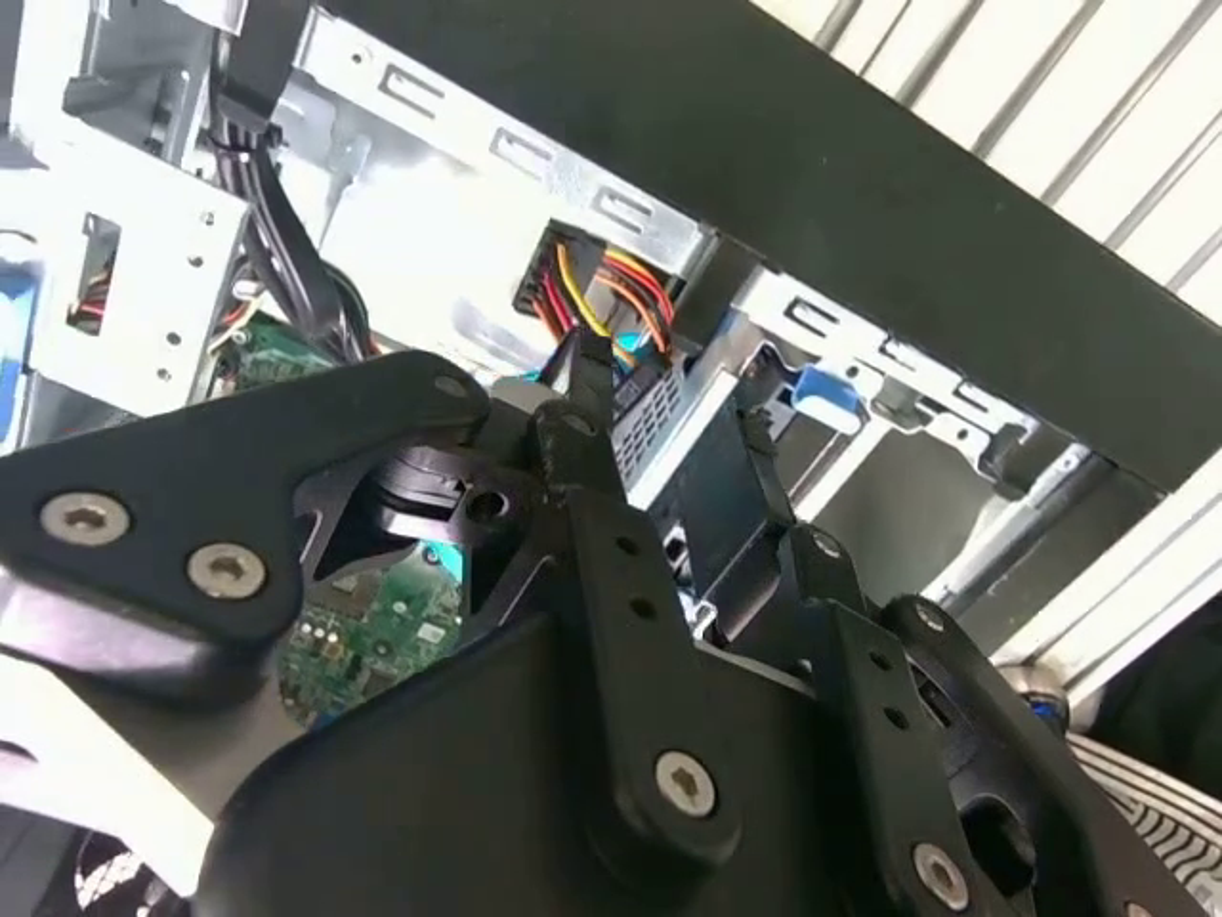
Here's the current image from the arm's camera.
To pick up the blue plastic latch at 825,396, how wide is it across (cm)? Edge to edge, the blue plastic latch at 825,396 spans 1.1 centimeters.
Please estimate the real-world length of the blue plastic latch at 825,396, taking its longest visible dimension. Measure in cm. The overall length of the blue plastic latch at 825,396 works out to 1.7 centimeters.
